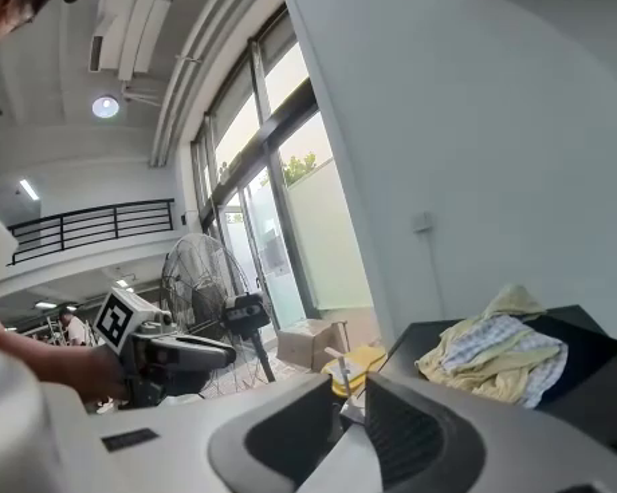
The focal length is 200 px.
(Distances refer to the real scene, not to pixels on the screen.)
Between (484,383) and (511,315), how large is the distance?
0.246 meters

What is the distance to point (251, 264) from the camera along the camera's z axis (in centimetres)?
285.3

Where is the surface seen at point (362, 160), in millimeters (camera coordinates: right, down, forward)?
(282, -481, 1053)

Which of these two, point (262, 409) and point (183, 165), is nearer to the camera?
point (262, 409)

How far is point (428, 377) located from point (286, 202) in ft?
6.384

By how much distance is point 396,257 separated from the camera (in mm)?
964

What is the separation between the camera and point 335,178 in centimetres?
159.1

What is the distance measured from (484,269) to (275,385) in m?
0.939

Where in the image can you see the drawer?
[342, 470]

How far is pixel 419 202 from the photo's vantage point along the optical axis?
850 millimetres

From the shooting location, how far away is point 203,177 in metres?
3.989

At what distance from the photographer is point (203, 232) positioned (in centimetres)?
409.0

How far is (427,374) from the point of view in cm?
33.5

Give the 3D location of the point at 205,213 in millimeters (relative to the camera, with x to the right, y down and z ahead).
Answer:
(-1909, -631, 3707)

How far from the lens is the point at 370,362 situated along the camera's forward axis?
37.76 inches

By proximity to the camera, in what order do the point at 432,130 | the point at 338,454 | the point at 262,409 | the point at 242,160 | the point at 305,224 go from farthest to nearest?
the point at 242,160
the point at 305,224
the point at 432,130
the point at 338,454
the point at 262,409

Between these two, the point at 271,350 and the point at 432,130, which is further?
the point at 271,350

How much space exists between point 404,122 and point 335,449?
1.239m
